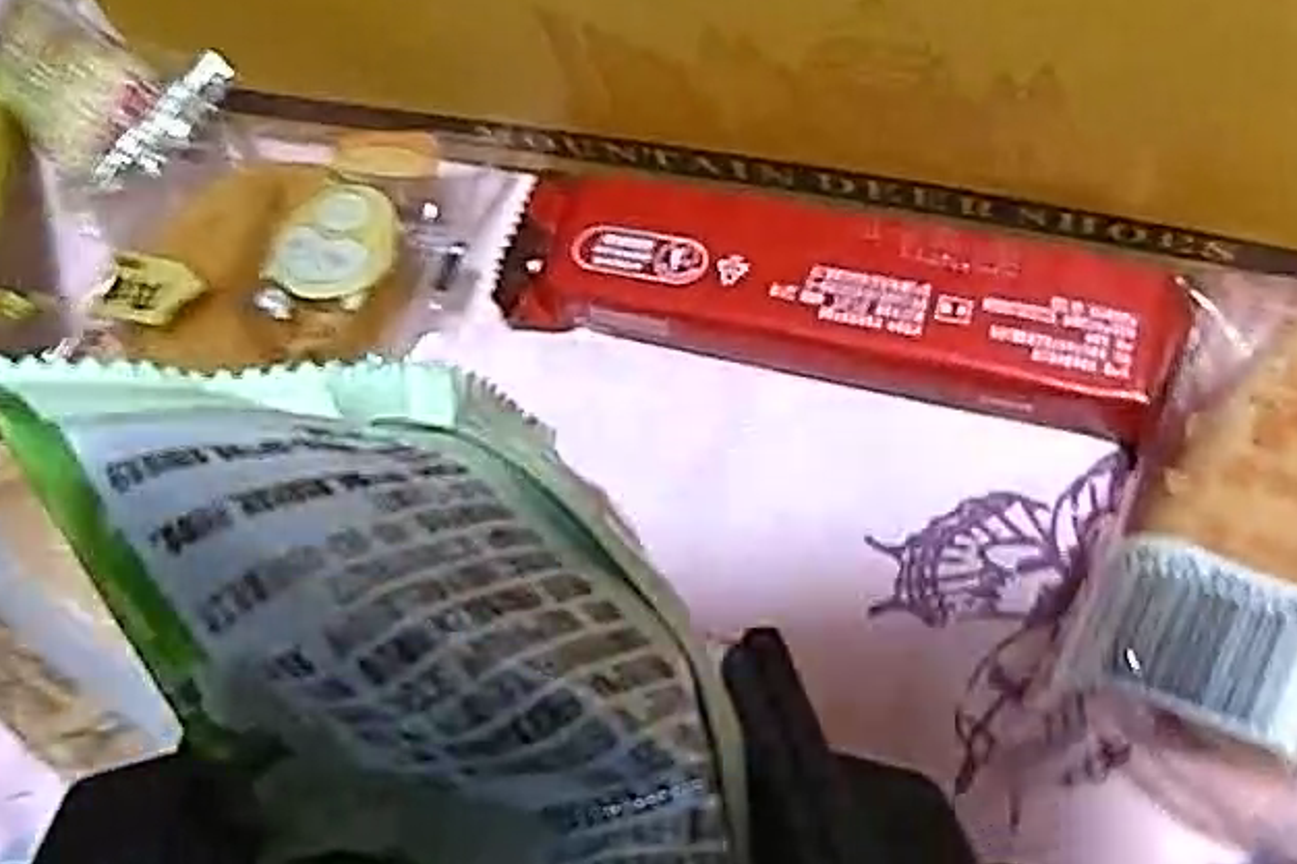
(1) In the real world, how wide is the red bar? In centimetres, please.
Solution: About 2.9 centimeters.
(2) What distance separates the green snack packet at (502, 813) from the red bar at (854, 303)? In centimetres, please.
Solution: About 13.0 centimeters.
